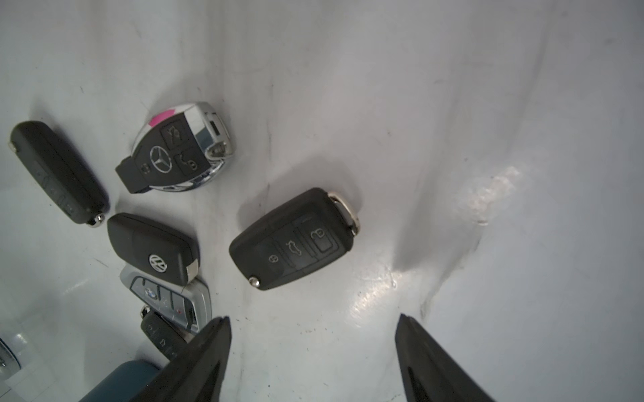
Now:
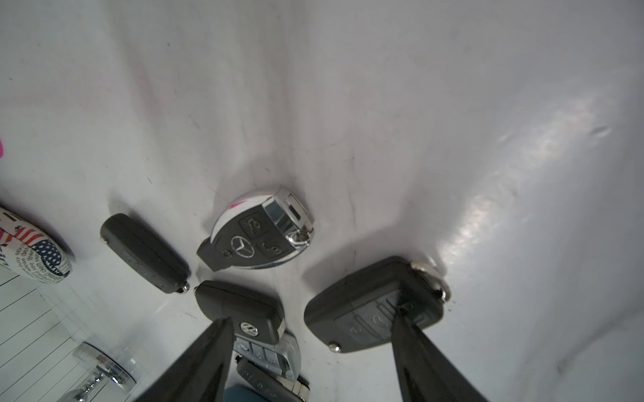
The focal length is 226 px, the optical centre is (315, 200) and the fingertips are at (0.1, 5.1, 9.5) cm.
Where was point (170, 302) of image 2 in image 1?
[82, 245]
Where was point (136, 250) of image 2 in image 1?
[49, 162]
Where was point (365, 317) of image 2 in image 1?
[282, 243]
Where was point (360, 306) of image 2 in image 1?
[278, 228]
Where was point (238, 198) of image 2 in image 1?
[165, 109]
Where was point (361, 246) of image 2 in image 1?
[274, 180]
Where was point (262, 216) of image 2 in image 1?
[183, 125]
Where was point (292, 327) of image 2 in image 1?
[206, 275]
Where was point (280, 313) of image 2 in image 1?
[195, 253]
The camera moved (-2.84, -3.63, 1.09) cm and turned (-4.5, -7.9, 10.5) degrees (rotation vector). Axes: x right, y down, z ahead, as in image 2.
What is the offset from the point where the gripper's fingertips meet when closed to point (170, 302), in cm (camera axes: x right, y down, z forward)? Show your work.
In image 1: (82, 245)
Lens distortion: small, but non-square pixels can throw off triangulation
Depth ≈ 21.2 cm
Right of the camera ≈ -13.6 cm
Down from the camera ≈ 8.9 cm
From the fingertips = (right, down, depth) - fingertips = (-13.6, 8.9, 21.2) - (0.1, 5.1, 9.5) = (-13.7, 3.8, 11.7) cm
Between the fingers? no
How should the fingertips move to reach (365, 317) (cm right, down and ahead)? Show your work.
In image 1: (282, 243)
Lens distortion: small
Without the rotation = (282, 243) rotated by (4.5, 7.9, -10.5) degrees = (320, 227)
Disparity in y = 227 - 317 = -90 px
Pixels from centre = 227 - 200 = 27 px
Depth = (focal length * move down - pixels from centre * move ahead) / disparity = (226 * (-3.63) - 27 * 1.09) / (-90) = (-820.38 - 29.43) / (-90) = -849.81 / (-90) = 9.4 cm
Right of the camera ≈ 2.1 cm
Down from the camera ≈ 4.6 cm
From the fingertips = (right, down, depth) - fingertips = (2.1, 4.6, 9.4) - (0.1, 5.1, 9.5) = (2.0, -0.5, -0.1) cm
Between the fingers? maybe
